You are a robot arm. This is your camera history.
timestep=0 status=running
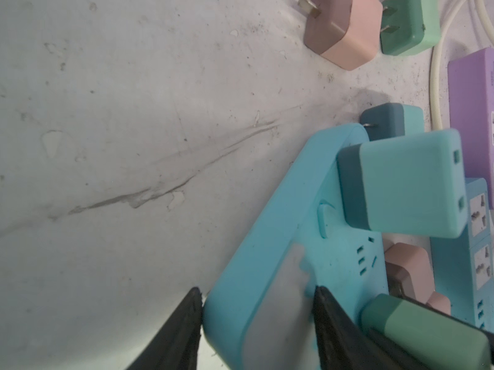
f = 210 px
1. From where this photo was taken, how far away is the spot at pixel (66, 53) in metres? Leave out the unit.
0.097
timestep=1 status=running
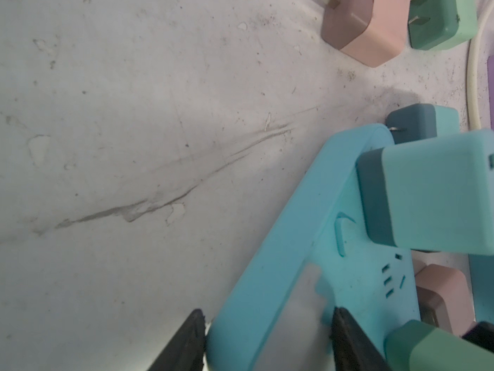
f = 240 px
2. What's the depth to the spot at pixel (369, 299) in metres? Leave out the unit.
0.104
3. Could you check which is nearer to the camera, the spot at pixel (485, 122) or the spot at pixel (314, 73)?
spot at pixel (314, 73)
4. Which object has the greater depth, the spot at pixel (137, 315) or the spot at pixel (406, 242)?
spot at pixel (137, 315)
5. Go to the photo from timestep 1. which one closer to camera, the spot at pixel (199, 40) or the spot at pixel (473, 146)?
spot at pixel (473, 146)
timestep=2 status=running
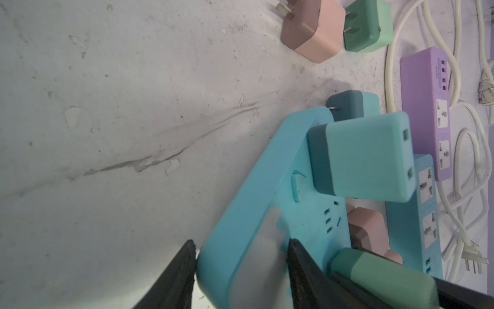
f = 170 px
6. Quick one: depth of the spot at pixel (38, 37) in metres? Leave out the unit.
0.087
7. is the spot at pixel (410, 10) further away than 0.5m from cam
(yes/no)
no
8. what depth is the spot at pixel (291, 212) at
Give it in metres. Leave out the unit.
0.099
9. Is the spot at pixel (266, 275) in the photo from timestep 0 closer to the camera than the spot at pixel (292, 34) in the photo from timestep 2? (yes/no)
yes
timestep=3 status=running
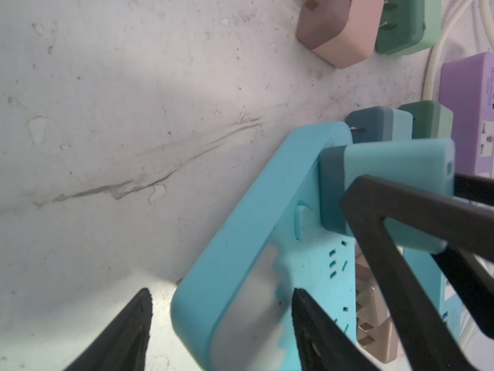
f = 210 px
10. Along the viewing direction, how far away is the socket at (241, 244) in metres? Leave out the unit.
0.095
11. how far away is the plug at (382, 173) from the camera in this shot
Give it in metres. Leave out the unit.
0.091
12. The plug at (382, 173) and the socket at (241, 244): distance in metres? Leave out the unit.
0.065
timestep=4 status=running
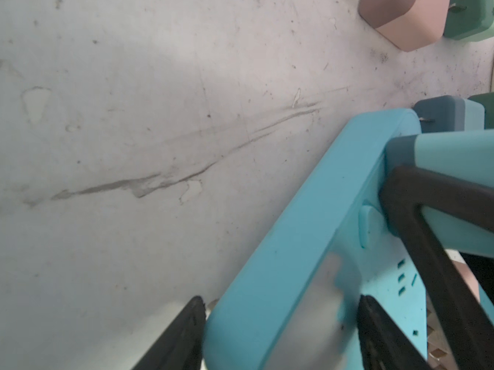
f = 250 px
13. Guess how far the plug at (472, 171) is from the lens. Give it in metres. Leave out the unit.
0.073
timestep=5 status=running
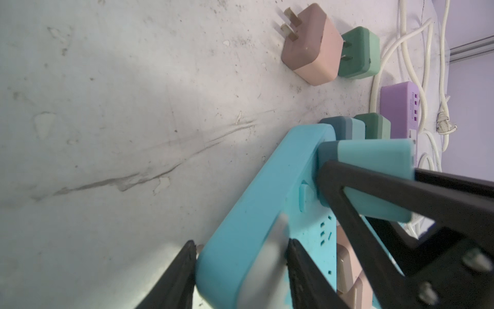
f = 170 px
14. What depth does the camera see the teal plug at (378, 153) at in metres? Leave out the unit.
0.093
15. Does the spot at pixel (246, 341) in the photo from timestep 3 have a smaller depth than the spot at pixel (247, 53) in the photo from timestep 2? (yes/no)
yes
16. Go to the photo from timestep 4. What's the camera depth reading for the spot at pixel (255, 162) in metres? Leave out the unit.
0.120
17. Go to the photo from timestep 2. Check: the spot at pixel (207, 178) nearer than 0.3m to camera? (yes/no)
yes
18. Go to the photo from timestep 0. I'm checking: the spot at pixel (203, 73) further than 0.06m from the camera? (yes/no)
yes
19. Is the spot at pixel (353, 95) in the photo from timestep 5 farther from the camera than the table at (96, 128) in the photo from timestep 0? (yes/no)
yes
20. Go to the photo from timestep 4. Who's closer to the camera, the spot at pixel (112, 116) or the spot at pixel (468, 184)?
spot at pixel (468, 184)
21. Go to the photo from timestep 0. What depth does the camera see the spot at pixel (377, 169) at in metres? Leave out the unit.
0.087
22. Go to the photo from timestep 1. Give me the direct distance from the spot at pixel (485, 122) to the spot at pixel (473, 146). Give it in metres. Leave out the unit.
0.220
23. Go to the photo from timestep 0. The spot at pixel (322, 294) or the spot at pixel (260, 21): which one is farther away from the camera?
spot at pixel (260, 21)
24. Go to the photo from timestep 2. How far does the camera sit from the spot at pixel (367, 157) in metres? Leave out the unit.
0.086
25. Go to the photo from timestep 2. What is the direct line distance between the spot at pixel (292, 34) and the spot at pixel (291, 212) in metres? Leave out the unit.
0.127
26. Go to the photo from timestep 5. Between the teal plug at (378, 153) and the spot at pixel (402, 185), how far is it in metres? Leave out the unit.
0.020
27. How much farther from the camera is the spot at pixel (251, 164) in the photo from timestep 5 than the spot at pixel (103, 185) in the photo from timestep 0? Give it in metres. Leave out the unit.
0.033
